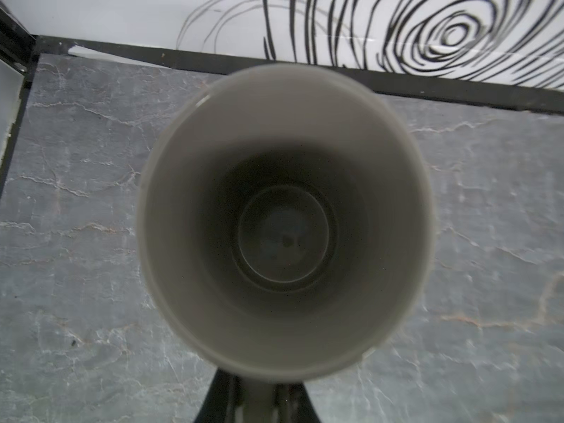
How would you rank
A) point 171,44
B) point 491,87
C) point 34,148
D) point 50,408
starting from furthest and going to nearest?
point 491,87 → point 171,44 → point 34,148 → point 50,408

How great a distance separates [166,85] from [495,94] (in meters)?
0.318

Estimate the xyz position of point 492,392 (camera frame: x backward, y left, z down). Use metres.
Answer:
(-0.197, -0.159, 0.129)

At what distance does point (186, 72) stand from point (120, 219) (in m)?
0.142

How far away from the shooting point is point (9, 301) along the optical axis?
17.9 cm

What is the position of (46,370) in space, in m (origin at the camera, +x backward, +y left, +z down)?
(-0.174, 0.194, 0.123)

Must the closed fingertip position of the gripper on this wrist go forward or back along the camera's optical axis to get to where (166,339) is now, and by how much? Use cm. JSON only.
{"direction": "forward", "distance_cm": 9.2}

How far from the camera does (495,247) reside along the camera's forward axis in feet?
0.702

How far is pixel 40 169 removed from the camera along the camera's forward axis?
0.644 feet

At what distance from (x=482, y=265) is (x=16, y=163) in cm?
41.7

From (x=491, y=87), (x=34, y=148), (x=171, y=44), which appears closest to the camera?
(x=34, y=148)

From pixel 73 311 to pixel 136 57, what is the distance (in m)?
0.239

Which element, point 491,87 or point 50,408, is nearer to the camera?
point 50,408

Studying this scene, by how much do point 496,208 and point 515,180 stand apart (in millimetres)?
29

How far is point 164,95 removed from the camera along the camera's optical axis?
21.4 cm

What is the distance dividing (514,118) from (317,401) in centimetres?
28.0

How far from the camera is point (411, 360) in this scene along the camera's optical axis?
196 mm

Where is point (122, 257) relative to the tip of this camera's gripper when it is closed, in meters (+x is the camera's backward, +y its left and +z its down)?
(-0.098, 0.128, -0.015)

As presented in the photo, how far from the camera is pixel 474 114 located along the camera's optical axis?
23.0cm

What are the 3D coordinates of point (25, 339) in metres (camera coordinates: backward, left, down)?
(-0.176, 0.216, 0.101)

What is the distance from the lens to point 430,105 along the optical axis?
228 mm

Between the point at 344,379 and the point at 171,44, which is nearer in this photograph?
the point at 344,379

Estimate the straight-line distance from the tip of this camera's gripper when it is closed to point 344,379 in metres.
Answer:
0.134

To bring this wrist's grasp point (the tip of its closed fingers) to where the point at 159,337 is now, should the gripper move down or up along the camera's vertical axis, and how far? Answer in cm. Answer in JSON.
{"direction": "down", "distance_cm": 4.4}

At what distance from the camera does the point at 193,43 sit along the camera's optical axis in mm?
237

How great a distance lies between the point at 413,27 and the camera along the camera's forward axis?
8.54 inches

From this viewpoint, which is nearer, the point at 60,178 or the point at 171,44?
the point at 60,178
